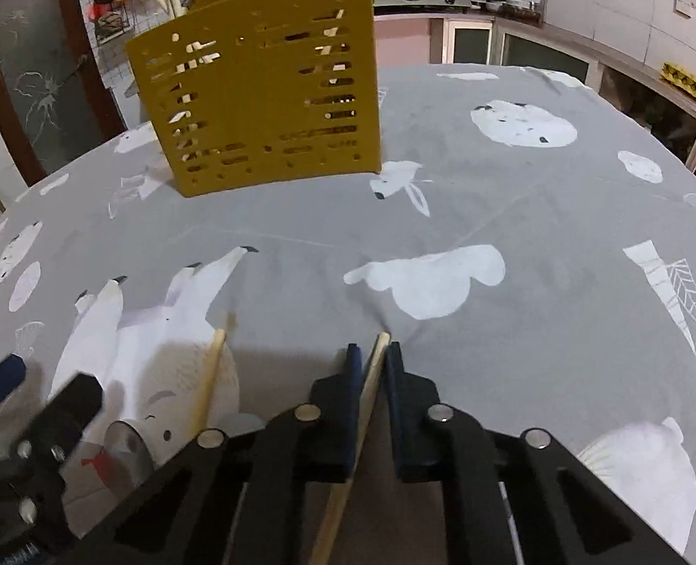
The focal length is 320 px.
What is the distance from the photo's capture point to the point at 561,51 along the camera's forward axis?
2.637ft

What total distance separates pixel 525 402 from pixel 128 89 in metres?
1.11

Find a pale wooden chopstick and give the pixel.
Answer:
(365, 394)

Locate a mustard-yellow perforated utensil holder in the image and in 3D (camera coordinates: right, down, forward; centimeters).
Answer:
(267, 91), at (-4.9, -11.1, 15.7)

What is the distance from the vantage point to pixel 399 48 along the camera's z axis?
100.8 centimetres

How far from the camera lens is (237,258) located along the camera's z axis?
0.17 metres

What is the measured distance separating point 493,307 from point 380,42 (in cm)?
124.1

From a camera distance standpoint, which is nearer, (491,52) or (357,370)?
(357,370)

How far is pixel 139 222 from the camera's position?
0.20 meters

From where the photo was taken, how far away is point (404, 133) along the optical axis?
0.23m

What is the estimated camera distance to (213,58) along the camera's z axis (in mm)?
136

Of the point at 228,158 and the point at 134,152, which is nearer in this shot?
the point at 228,158

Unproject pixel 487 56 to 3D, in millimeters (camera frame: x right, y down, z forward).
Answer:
(650, -1086, 1132)

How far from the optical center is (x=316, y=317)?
0.14 metres

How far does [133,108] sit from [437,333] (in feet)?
5.36

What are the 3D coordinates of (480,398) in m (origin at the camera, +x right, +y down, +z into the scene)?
(0.051, 0.046, 0.110)

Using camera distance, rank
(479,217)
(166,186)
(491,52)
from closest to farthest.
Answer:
(479,217) → (166,186) → (491,52)

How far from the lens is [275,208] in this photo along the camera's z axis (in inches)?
7.43

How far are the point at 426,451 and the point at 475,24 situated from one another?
158.8 centimetres
